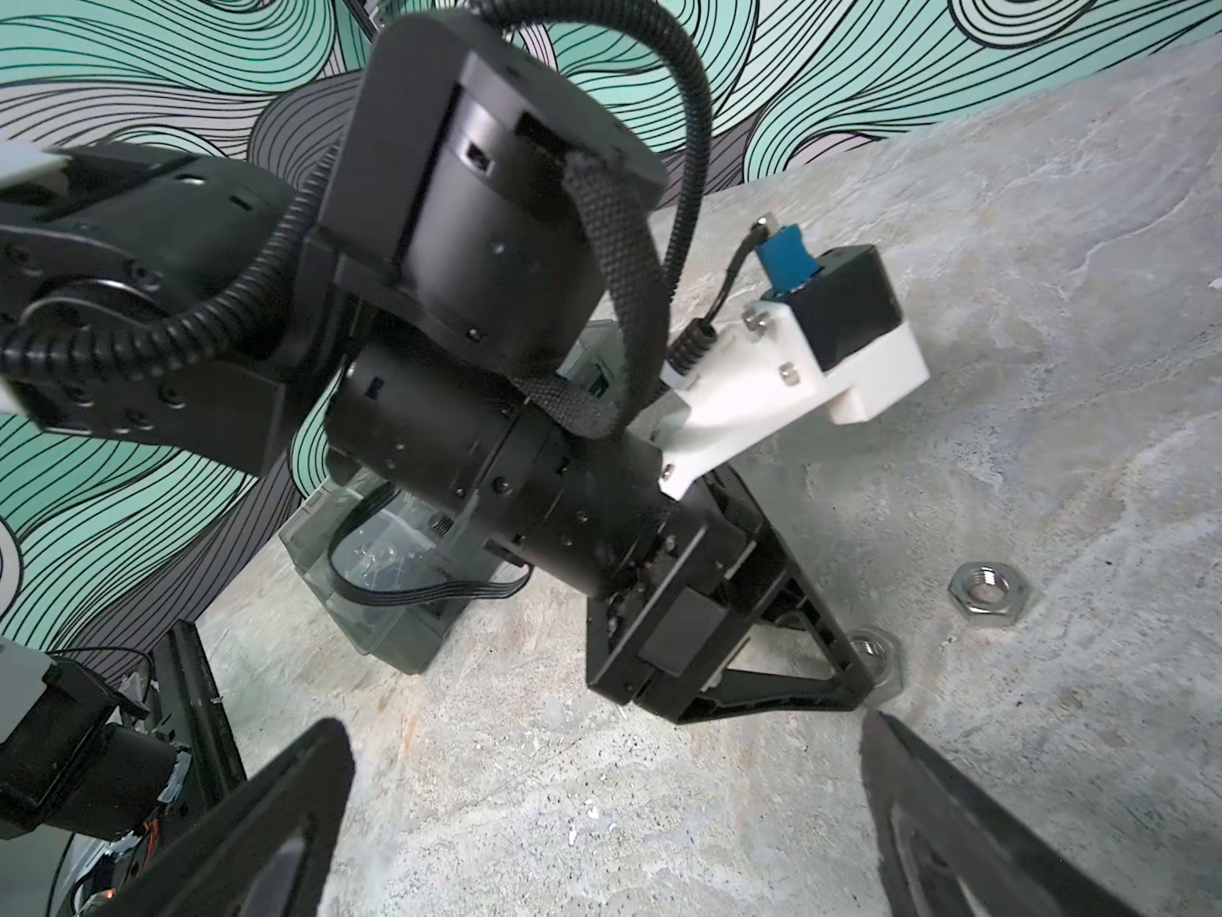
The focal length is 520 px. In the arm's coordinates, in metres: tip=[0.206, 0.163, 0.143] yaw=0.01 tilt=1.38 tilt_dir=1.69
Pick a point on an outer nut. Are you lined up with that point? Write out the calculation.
Outer nut: at (989, 587)
Where the gripper would land if lowered straight down: (802, 915)
Error right in the image: about 0.103 m
Error up in the image: about 0.084 m
Image right, in the arm's axes = (cos(yaw), sin(yaw)) = (cos(0.01), sin(0.01)) = (1.000, 0.010)
Image up, in the arm's axes = (-sin(yaw), cos(yaw)) = (-0.010, 1.000)
Move = error right * image right + error up * image up = 0.103 * (1.000, 0.010) + 0.084 * (-0.010, 1.000) = (0.102, 0.085) m
Goal = tip + move = (0.206, 0.163) + (0.102, 0.085) = (0.308, 0.248) m
Distance to move = sqrt(0.102^2 + 0.085^2) = 0.133 m
Lined up (within 0.02 m)? 0.133 >= 0.02, so no
